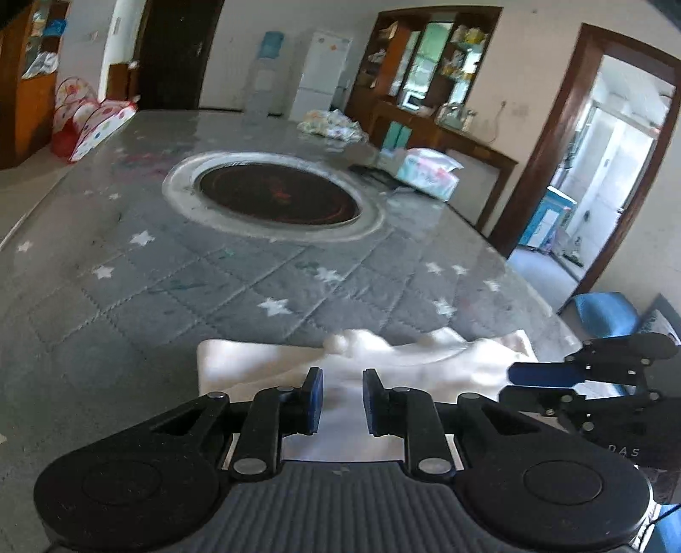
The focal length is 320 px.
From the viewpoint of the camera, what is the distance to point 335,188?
1.586ft

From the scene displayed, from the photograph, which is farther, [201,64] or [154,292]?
[201,64]

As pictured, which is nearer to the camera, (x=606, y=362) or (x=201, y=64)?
(x=606, y=362)

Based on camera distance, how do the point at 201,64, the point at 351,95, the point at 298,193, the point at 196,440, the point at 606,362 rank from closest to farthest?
1. the point at 196,440
2. the point at 606,362
3. the point at 298,193
4. the point at 201,64
5. the point at 351,95

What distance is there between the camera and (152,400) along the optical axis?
0.488ft

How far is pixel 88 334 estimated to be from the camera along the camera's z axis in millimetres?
161

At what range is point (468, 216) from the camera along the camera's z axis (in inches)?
90.16

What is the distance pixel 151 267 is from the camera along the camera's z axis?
227mm

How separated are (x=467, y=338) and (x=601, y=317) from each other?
929mm

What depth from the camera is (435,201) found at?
0.589 metres

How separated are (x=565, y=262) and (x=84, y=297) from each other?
405.7 cm

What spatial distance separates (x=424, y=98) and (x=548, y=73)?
1.428 meters

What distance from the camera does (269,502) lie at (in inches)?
1.98

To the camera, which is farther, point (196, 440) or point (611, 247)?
point (611, 247)

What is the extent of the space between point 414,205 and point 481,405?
1.584 feet

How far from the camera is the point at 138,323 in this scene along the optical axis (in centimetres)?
18.3

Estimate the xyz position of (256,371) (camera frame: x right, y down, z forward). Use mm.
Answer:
(-48, 40, 167)

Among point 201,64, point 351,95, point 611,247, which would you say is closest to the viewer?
point 611,247

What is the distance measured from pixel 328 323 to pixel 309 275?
0.194ft

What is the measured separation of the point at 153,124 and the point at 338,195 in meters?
0.508

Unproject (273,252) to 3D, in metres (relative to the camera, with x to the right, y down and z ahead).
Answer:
(-0.066, -0.044, 0.293)

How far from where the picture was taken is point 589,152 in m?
2.564

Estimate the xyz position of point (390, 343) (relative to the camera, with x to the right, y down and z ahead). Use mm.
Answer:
(37, 35, 244)
